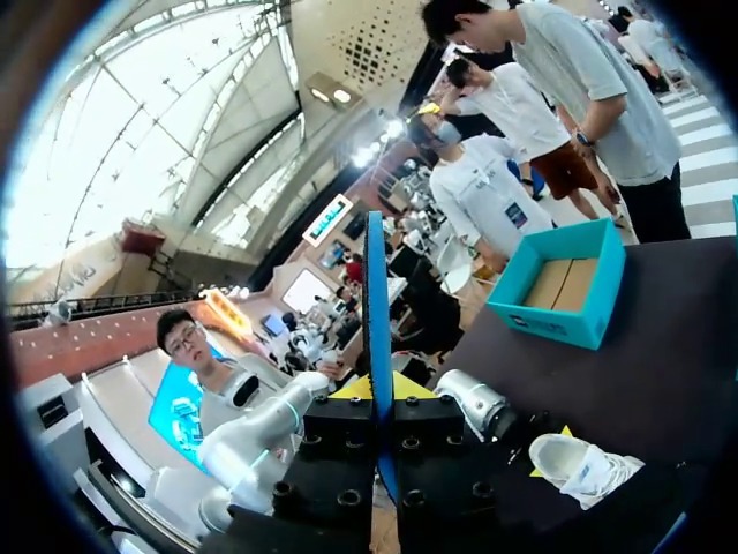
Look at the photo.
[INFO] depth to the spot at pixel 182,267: 444 centimeters
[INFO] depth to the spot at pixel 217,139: 365 centimeters
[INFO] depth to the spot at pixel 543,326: 52 centimeters
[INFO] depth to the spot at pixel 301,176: 627 centimeters
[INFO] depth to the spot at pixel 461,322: 218 centimeters
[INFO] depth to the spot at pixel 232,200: 531 centimeters
